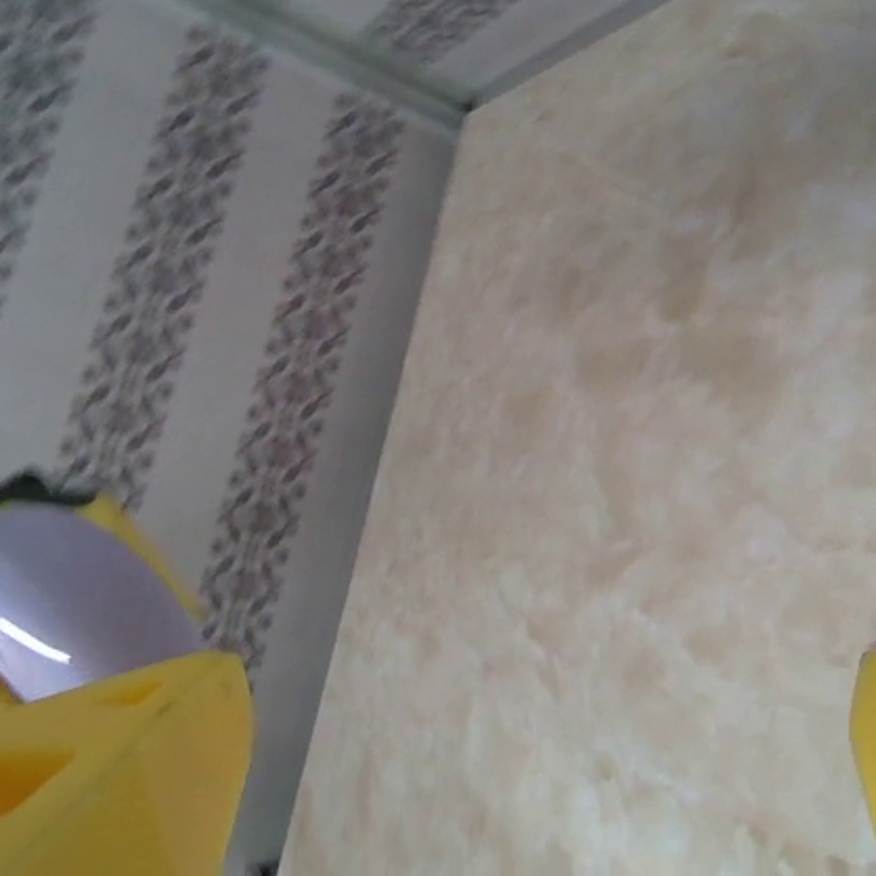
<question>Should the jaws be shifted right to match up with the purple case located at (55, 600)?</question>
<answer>no</answer>
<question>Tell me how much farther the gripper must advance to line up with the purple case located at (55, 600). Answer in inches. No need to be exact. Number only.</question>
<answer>1</answer>
